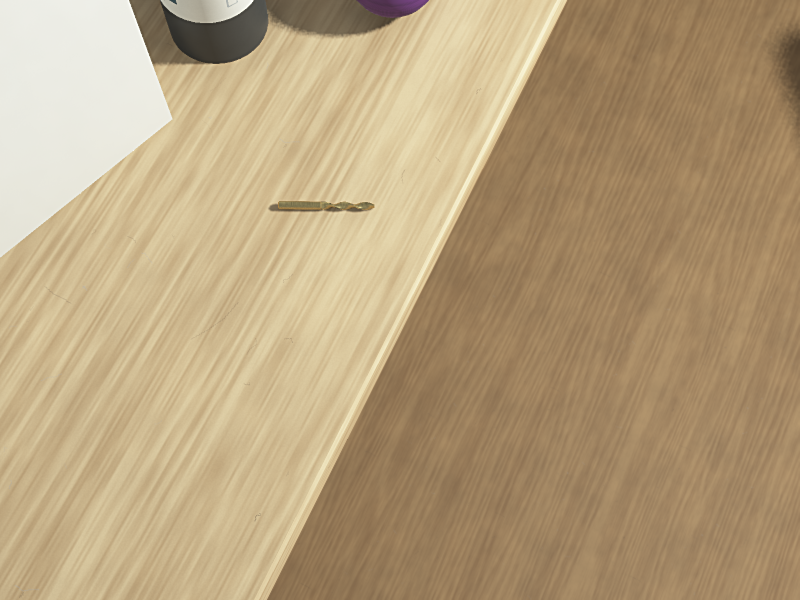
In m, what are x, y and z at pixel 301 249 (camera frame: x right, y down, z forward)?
(-0.055, -0.028, 0.563)

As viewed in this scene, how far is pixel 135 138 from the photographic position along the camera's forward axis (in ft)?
1.891

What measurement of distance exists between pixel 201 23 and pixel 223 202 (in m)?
0.101

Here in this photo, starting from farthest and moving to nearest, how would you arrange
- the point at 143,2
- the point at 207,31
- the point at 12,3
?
the point at 143,2, the point at 207,31, the point at 12,3

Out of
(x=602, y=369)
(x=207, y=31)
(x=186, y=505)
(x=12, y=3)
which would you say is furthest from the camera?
(x=602, y=369)

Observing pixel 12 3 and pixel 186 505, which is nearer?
pixel 12 3

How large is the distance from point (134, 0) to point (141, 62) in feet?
0.363

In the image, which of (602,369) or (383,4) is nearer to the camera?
(383,4)

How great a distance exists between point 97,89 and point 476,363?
963 mm

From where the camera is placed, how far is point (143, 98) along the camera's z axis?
55.5cm

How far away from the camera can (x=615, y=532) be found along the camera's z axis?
4.408 feet

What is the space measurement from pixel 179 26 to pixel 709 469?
1.041 metres

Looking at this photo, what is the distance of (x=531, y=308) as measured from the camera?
4.774 ft

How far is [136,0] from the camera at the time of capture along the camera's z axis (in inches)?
24.43

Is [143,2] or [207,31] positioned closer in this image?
[207,31]

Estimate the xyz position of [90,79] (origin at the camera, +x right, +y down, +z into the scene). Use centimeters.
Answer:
(-15.6, -11.1, 50.9)

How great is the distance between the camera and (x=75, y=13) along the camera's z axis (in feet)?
1.533

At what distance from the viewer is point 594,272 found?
147.7 centimetres

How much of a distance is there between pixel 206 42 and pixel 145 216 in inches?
4.25

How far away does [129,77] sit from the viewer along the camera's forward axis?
0.532 m

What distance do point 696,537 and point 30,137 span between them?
109.2 centimetres

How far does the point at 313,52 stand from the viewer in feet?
1.999

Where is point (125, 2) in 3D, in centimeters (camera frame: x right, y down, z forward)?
(-13.3, -14.4, 48.8)
